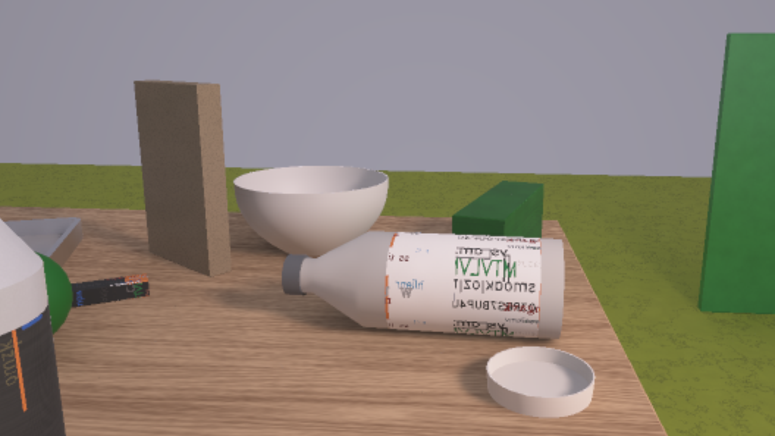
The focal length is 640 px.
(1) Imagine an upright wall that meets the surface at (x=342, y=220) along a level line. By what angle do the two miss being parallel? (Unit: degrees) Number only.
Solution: 22
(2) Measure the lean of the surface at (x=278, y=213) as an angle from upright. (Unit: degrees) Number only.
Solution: 13
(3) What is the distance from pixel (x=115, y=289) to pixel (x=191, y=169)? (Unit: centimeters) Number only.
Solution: 11.9
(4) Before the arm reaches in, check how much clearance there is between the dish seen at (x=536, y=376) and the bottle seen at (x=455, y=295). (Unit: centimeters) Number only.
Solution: 1.9
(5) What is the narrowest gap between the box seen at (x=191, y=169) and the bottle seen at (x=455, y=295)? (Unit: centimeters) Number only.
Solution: 11.8
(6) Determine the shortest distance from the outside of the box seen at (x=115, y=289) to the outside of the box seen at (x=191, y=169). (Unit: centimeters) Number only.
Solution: 5.0
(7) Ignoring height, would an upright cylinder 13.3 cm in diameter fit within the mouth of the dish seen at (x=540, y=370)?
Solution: No.
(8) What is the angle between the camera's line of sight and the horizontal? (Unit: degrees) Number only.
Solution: 14
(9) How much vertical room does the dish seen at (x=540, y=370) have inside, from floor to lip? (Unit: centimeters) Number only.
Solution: 1.0
